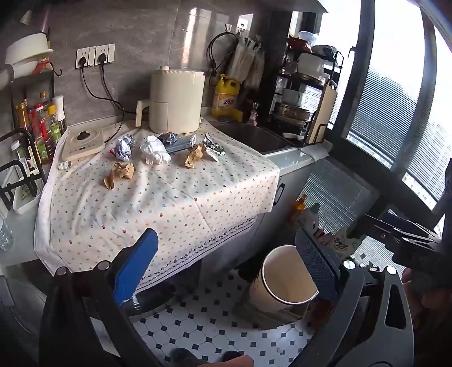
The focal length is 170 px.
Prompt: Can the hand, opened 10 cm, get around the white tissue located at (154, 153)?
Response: yes

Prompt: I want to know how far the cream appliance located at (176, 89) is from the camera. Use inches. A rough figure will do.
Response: 21 in

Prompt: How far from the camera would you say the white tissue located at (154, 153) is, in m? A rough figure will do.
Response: 0.46 m

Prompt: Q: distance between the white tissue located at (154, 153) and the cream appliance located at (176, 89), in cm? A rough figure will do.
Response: 26 cm

